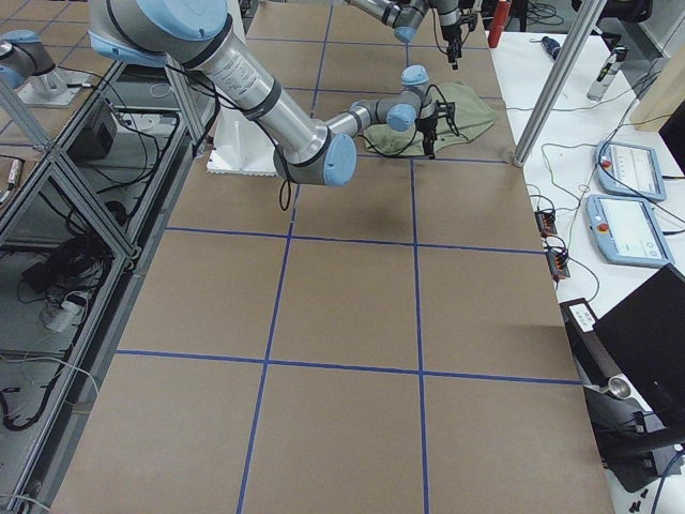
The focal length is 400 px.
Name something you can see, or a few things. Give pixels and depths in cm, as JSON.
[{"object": "red bottle", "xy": [500, 16], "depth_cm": 199.8}, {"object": "clear spray bottle", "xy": [606, 75], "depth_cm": 176.7}, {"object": "black monitor and stand", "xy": [630, 360], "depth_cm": 93.4}, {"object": "aluminium frame post", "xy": [587, 16], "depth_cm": 101.5}]
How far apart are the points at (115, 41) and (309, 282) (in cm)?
72.8
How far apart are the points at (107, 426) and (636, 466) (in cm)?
127.7
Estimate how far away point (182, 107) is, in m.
1.325
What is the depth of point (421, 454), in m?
0.899
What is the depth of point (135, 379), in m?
0.994
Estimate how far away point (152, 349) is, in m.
1.038
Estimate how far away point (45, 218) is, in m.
2.217
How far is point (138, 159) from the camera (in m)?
2.481
